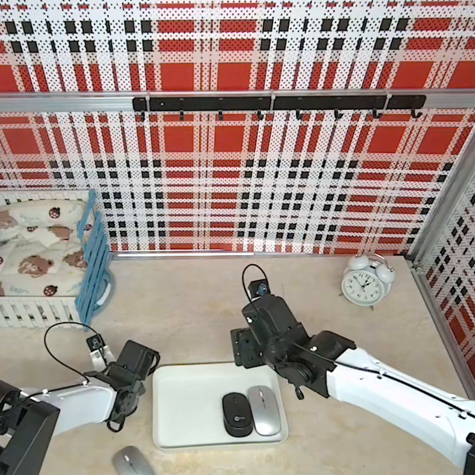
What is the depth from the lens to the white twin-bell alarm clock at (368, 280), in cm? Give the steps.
Physical size ≈ 13.9 cm
Edge pixels: (359, 307), (377, 254)
Size in the image = sqrt((377 - 359)^2 + (307 - 254)^2) = 56 px
Focal length ≈ 440 px
Distance = focal length * physical size / size in the image = 440 * 13.9 / 56 = 109.2 cm
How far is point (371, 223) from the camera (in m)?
1.202
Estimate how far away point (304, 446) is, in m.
0.895
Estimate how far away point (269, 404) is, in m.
0.929
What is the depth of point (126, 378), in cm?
76.0
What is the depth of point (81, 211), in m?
1.073
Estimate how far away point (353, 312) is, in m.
1.114
